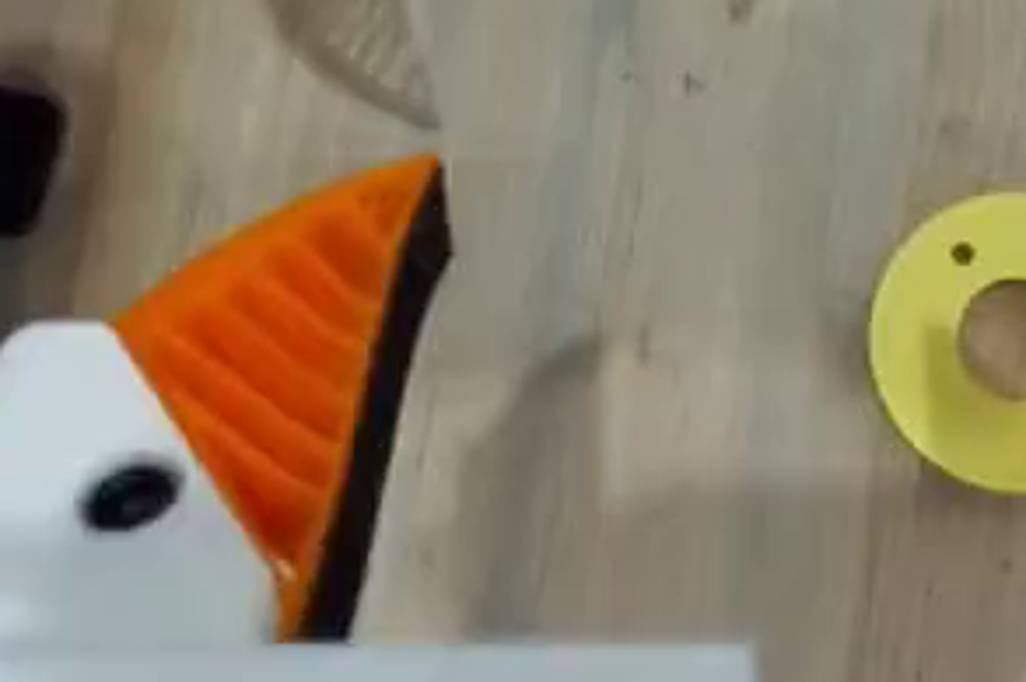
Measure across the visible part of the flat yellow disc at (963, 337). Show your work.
Physical span ~ 8.2 cm
Endpoints: (939, 215), (993, 489)
Span in pixels = sqrt((993 - 939)**2 + (489 - 215)**2) = 279 px
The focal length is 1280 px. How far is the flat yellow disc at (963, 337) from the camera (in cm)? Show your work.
Distance = focal length * physical span / span in pixels = 1280 * 8.2 / 279 = 37.6 cm
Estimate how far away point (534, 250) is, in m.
0.40
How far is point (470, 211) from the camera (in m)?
0.41
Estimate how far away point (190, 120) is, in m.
0.41
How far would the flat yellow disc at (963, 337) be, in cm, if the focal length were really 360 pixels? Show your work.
Distance = focal length * physical span / span in pixels = 360 * 8.2 / 279 = 10.6 cm
